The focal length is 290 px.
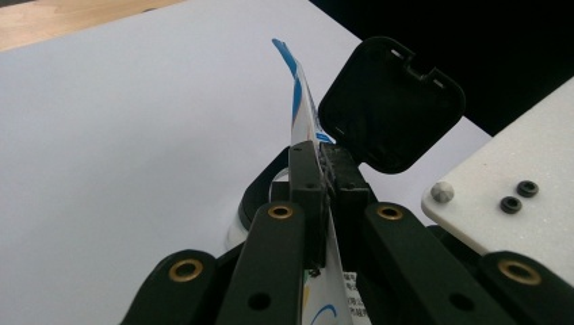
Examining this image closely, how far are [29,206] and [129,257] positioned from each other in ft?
0.261

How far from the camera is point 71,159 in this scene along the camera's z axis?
0.233m

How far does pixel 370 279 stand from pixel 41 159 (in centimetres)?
26.3

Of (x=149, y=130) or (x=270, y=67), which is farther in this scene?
(x=270, y=67)

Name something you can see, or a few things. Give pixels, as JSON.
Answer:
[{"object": "white-and-blue pouch", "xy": [303, 113]}]

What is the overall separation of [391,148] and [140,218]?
7.57 inches

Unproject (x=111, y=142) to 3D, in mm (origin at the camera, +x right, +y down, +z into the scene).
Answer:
(-151, -17, 251)

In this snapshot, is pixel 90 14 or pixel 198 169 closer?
pixel 198 169

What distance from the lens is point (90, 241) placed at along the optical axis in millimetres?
207

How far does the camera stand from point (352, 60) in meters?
0.181

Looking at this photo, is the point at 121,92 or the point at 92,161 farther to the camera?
the point at 121,92

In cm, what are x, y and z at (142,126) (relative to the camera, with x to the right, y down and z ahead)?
(-13.3, -3.3, 26.9)

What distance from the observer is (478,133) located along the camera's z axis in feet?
1.423

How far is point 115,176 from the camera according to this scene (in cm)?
23.7

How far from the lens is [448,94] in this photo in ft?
0.547

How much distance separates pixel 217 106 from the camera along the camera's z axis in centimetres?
30.9

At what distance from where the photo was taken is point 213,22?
0.383 metres

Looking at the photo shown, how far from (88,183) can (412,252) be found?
0.806ft
